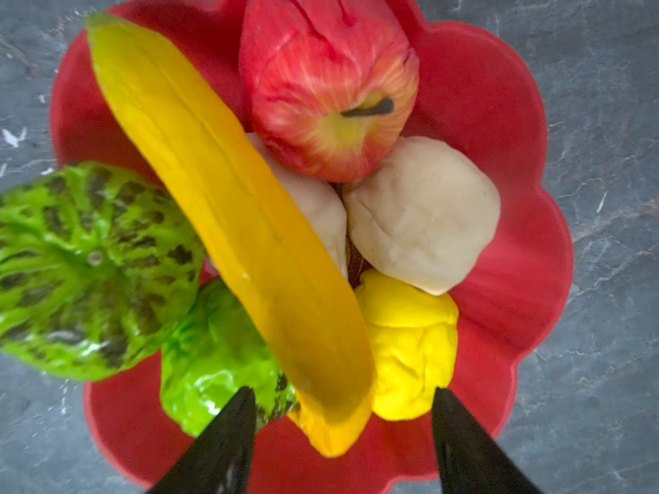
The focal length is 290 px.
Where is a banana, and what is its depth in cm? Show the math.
Position in the image: (226, 209)
Edge pixels: (123, 19), (365, 422)
Apparent span = √((365 - 123)² + (422 - 19)²) = 470 px
Actual span ≈ 14.3 cm
Depth = focal length · actual span / apparent span = 290 · 14.3 / 470 = 8.8 cm
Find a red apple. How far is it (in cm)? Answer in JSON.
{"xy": [326, 74], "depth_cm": 8.8}
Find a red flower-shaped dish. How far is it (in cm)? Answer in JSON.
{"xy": [510, 155], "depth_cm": 14.7}
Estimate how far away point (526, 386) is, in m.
0.219
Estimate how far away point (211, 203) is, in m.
0.083
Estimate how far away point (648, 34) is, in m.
0.188
